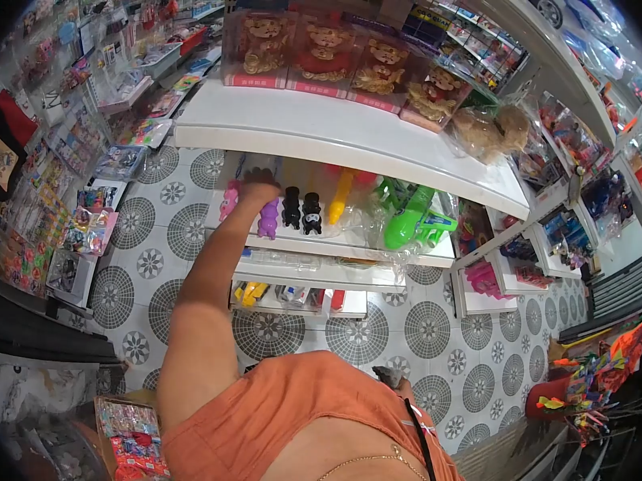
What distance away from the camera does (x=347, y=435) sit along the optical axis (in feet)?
0.534

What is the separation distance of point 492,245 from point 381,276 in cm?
90.2

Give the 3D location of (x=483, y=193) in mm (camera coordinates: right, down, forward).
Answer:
(290, -85, 365)

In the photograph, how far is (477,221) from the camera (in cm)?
165.7

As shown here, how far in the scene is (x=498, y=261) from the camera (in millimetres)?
1182

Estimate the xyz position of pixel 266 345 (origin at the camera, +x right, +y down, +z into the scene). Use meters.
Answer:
(-0.281, 0.539, 1.155)

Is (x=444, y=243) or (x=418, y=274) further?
(x=418, y=274)

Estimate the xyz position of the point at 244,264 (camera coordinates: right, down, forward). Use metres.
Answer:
(-0.267, 0.084, 0.826)

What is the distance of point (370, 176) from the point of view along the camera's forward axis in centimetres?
67.1

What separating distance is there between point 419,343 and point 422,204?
1.112 meters

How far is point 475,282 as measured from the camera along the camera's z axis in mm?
1437

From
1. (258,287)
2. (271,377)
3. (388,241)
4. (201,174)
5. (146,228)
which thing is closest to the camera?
(271,377)

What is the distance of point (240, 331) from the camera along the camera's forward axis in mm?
1157

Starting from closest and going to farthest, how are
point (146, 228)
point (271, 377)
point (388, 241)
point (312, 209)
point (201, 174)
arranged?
point (271, 377) < point (388, 241) < point (312, 209) < point (146, 228) < point (201, 174)

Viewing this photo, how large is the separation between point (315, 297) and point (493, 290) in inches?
51.91

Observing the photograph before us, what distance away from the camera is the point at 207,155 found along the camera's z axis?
1605 millimetres

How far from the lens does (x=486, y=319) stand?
149.9 centimetres

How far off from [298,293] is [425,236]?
0.584m

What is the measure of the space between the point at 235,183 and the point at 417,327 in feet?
4.428

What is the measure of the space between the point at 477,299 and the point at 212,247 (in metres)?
1.705

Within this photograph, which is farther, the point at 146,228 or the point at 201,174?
the point at 201,174

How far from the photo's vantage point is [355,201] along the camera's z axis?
0.636 meters

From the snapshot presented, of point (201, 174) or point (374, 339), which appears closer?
point (374, 339)
